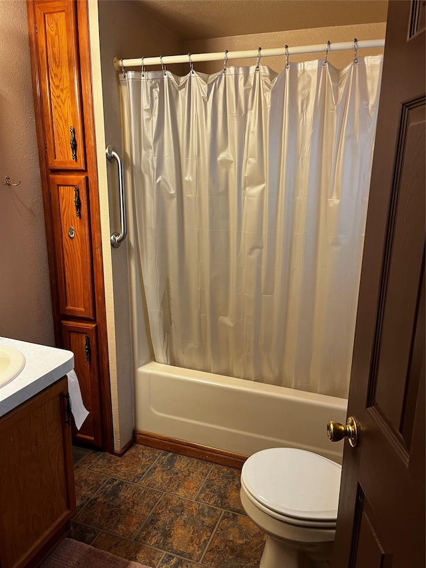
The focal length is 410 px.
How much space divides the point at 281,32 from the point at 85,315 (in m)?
1.91

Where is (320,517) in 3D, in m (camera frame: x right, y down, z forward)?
(0.35, 0.75, 1.31)

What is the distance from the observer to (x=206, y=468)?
2.16 m

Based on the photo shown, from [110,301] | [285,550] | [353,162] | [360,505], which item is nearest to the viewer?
[360,505]

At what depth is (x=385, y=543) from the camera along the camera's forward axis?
0.74 meters

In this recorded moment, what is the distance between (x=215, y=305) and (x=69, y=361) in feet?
2.81

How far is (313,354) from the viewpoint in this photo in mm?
2016

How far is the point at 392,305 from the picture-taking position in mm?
747

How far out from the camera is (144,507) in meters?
1.89

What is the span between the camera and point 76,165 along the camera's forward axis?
6.35 feet

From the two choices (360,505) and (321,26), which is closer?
(360,505)

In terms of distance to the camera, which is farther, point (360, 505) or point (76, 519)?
point (76, 519)

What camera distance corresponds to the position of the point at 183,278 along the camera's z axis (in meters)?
2.15

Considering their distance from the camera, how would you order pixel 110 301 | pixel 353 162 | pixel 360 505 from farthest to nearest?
pixel 110 301, pixel 353 162, pixel 360 505

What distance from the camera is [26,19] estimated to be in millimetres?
1847

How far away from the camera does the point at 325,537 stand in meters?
1.32

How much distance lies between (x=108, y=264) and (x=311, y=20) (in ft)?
5.38

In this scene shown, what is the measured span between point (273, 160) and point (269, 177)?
77mm

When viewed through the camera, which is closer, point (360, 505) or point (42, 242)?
point (360, 505)

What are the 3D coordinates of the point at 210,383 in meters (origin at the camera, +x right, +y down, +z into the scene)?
(-0.01, 0.52, 2.13)

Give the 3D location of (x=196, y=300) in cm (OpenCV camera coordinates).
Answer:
(-9, 9, 217)

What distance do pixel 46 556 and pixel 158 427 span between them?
82 cm

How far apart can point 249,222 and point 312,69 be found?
2.28 ft
